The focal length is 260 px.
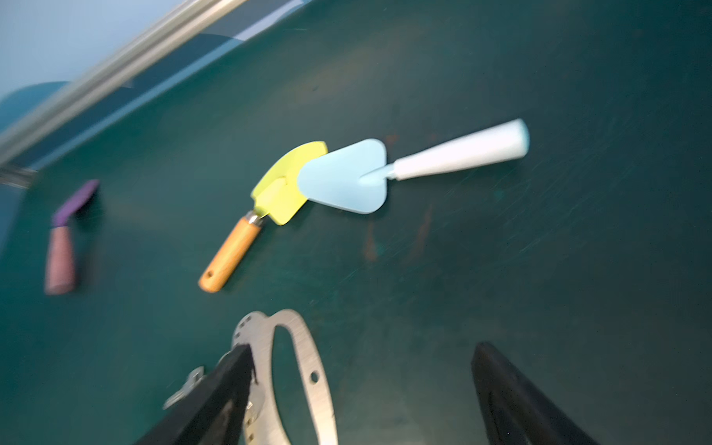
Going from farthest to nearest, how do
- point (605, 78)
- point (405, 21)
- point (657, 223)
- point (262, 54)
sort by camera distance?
point (262, 54), point (405, 21), point (605, 78), point (657, 223)

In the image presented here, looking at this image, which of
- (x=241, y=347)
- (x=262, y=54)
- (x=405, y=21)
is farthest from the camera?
(x=262, y=54)

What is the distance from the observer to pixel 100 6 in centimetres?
37.1

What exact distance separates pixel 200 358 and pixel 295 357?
114mm

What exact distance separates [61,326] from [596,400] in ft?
1.969

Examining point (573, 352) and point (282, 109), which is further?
point (282, 109)

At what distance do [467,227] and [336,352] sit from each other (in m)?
0.143

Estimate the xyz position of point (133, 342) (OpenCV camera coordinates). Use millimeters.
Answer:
(-260, 131, 321)

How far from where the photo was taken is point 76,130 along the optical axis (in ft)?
1.793

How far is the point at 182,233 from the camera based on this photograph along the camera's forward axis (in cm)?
34.6

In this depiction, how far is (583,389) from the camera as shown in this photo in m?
0.159

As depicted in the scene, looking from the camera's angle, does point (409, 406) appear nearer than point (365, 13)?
Yes

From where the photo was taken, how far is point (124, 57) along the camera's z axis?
0.393 metres

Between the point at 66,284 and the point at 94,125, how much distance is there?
0.338m

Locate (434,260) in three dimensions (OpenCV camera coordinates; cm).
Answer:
(6.3, 2.8, 21.3)

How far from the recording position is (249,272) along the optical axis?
0.283 m

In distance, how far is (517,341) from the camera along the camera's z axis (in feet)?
0.581

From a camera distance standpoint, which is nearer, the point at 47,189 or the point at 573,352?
the point at 573,352

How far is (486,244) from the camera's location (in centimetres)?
20.0

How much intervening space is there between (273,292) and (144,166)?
13.99 inches

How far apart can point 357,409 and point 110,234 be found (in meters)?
0.449

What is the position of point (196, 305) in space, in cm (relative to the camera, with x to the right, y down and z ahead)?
(-17.6, 8.4, 29.9)

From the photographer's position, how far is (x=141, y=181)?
0.427 m
